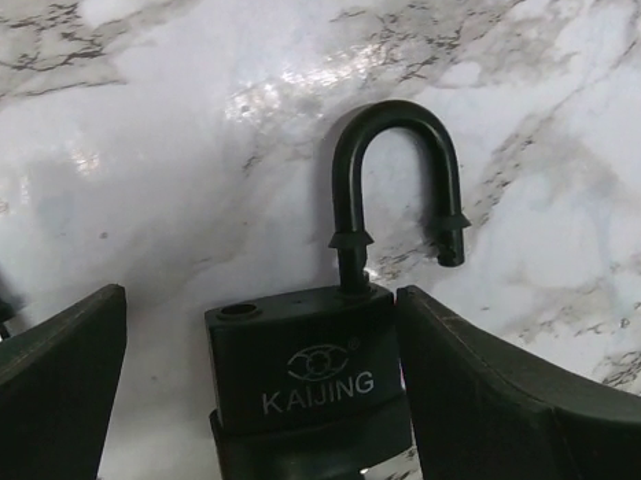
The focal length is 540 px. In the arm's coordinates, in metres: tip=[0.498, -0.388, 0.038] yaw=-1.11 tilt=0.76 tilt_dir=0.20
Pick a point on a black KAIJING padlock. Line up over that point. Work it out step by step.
Black KAIJING padlock: pixel (312, 408)
Where the gripper would land: (260, 300)
Offset right in the picture ≈ 0.012 m
Offset up in the picture ≈ -0.028 m
Picture right, in the arm's axes = (cos(yaw), sin(yaw)) = (cos(-1.11), sin(-1.11)) = (0.445, -0.896)
Picture up, in the arm's axes = (-sin(yaw), cos(yaw)) = (0.896, 0.445)
Move = offset right × picture right + offset up × picture up = 0.012 × (0.445, -0.896) + (-0.028) × (0.896, 0.445) = (-0.020, -0.023) m
Goal = tip + move = (0.498, -0.388) + (-0.020, -0.023) = (0.478, -0.411) m
Length of the move = √((-0.020)² + (-0.023)²) = 0.030 m
Lined up to begin with (within 0.02 m)? 0.030 ≥ 0.02, so no
